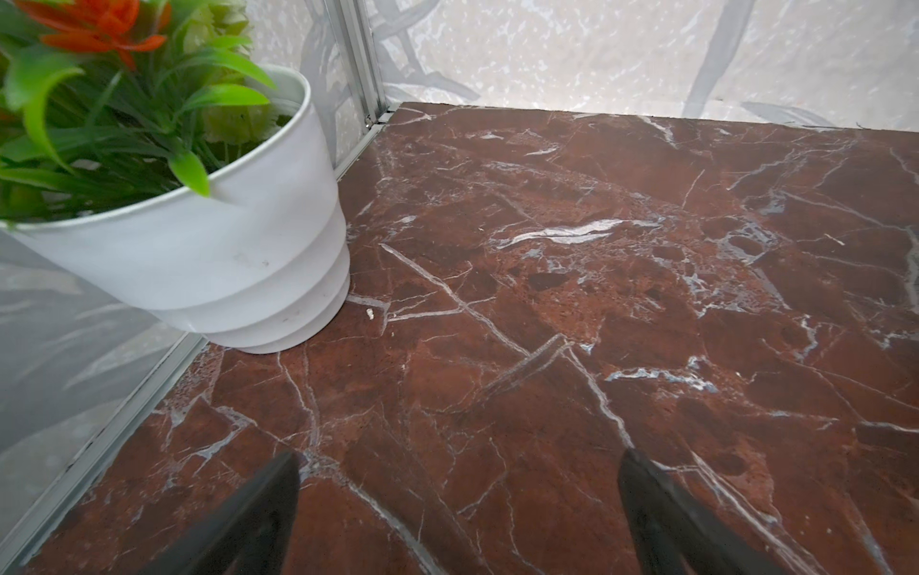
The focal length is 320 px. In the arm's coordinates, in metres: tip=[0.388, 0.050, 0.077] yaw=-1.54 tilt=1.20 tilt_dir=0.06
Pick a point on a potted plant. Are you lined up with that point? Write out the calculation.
Potted plant: pixel (167, 132)
Going straight down, the gripper lands at: (467, 510)
Error right in the image ≈ -0.094 m
Error up in the image ≈ 0.081 m
Image right, in the arm's axes = (cos(yaw), sin(yaw)) = (cos(-1.54), sin(-1.54)) = (0.031, -1.000)
Image up, in the arm's axes = (-sin(yaw), cos(yaw)) = (1.000, 0.031)
Move = error right × image right + error up × image up = -0.094 × (0.031, -1.000) + 0.081 × (1.000, 0.031) = (0.078, 0.097) m
Goal = tip + move = (0.388, 0.050) + (0.078, 0.097) = (0.466, 0.147) m
Distance to move = √(0.078² + 0.097²) = 0.124 m
Lined up (within 0.02 m)? 0.124 ≥ 0.02, so no
